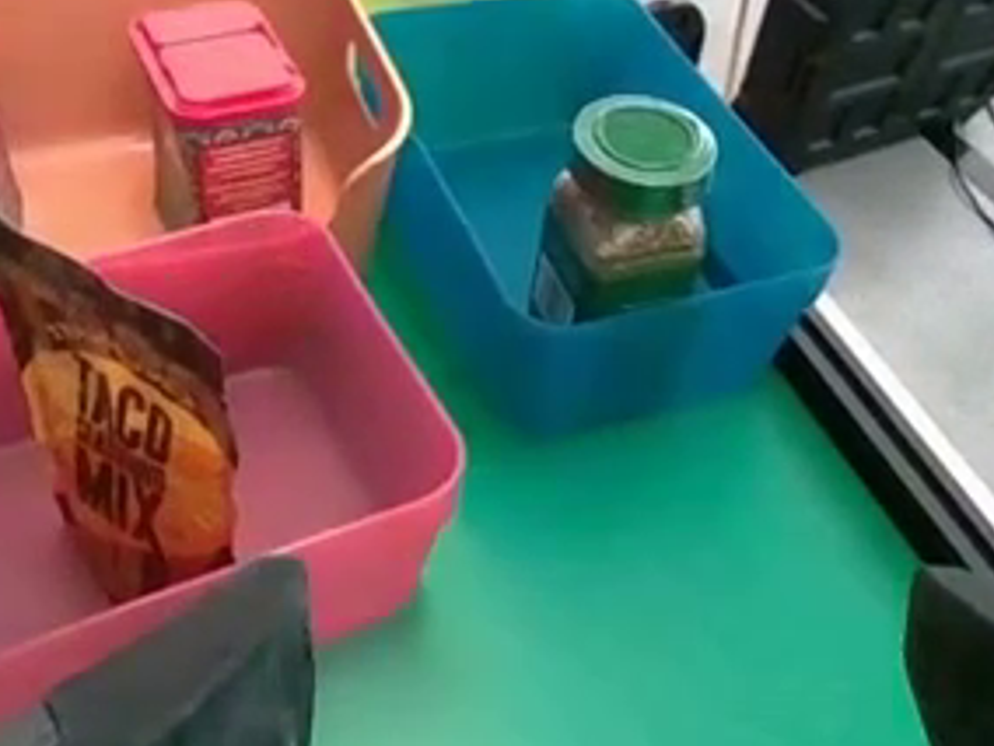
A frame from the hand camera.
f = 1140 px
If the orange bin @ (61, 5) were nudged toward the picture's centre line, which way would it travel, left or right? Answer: Right.
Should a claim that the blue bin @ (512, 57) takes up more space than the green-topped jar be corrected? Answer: No.
